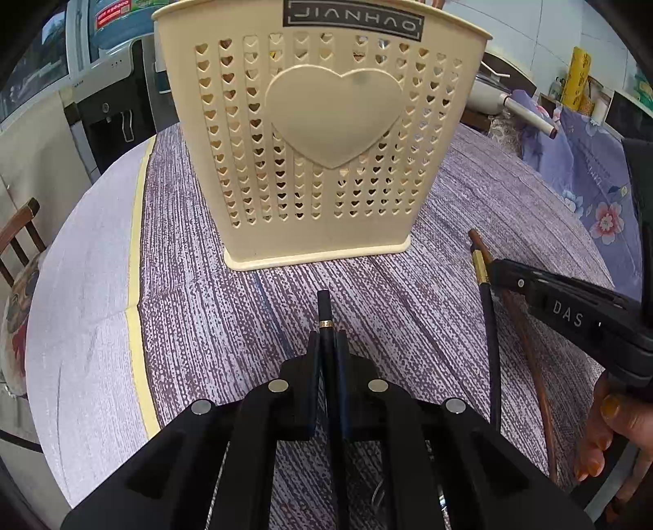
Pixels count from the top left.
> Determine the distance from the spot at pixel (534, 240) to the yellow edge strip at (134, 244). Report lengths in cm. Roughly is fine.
39 cm.
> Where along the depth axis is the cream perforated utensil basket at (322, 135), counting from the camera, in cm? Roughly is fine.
9 cm.
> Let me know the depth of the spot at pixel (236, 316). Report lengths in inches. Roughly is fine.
5 in.
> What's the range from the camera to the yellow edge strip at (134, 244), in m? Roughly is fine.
0.17 m.
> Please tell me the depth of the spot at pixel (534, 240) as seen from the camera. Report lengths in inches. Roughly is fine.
8 in.
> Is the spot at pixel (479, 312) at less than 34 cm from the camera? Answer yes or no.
Yes.
